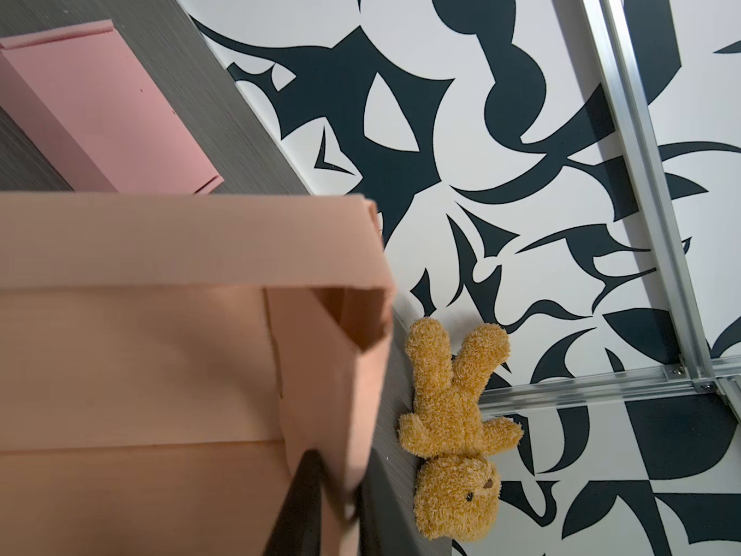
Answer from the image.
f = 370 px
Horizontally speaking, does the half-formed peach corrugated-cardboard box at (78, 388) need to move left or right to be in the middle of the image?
Right.
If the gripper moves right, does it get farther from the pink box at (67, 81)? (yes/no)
Yes.
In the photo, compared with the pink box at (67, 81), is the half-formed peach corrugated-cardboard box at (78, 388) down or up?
Down.
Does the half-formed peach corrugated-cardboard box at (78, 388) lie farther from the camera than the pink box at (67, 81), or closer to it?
Closer.
